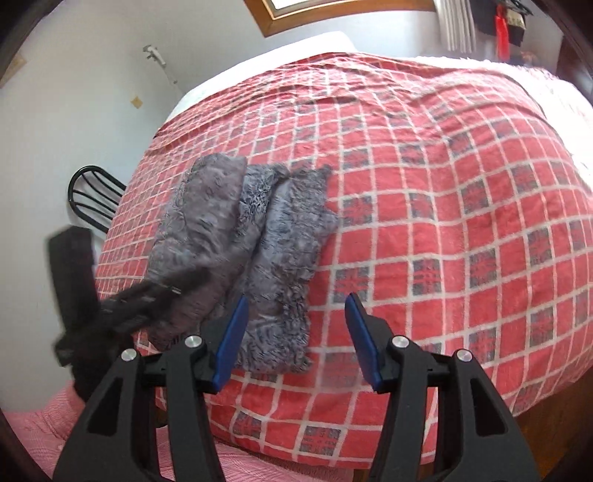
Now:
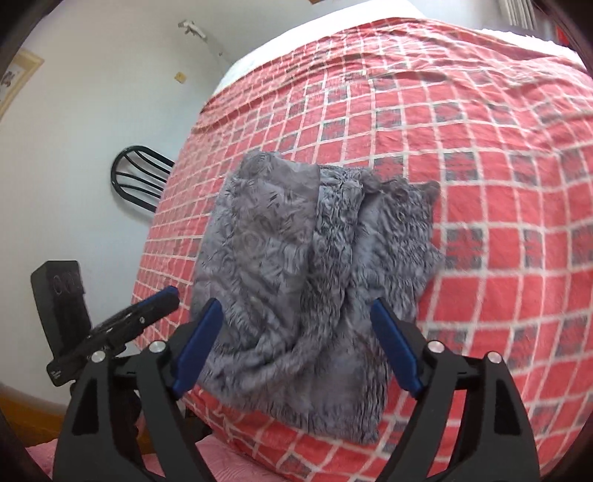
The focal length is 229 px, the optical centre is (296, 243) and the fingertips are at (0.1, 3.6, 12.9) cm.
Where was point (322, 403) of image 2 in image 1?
[257, 331]
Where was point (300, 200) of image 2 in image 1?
[232, 175]
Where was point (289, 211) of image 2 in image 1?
[224, 182]
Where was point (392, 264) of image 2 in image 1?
[296, 216]
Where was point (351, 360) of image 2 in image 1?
[273, 286]
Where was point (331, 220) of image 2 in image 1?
[253, 192]
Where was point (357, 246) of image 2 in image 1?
[271, 209]
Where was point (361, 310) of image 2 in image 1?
[274, 247]
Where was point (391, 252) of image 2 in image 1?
[295, 209]
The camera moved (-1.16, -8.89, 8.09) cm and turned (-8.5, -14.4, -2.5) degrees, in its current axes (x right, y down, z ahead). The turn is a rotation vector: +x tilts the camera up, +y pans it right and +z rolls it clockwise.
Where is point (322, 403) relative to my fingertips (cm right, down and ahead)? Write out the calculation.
Same point in image 1: (257, 331)
Lens distortion: too large to triangulate
Estimated depth ≈ 18.7 cm
Right of the camera ≈ 2.6 cm
Down from the camera ≈ 16.1 cm
Offset = (right, down, depth) - fingertips = (2.6, 16.1, 18.7) - (0.1, 3.6, 12.9) = (2.5, 12.5, 5.8) cm
Between the fingers? no
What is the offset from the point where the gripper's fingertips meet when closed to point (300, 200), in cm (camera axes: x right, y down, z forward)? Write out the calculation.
Same point in image 1: (232, 175)
Lens distortion: too large to triangulate
Estimated depth ≈ 20.0 cm
Right of the camera = (x - centre x) · depth / focal length = (300 - 296) · 20.0 / 229 = 0.3 cm
Down from the camera = (y - centre y) · depth / focal length = (200 - 243) · 20.0 / 229 = -3.8 cm
Offset = (right, down, depth) - fingertips = (0.3, -3.8, 20.0) - (0.1, 3.6, 12.9) = (0.2, -7.4, 7.1) cm
Between the fingers? no
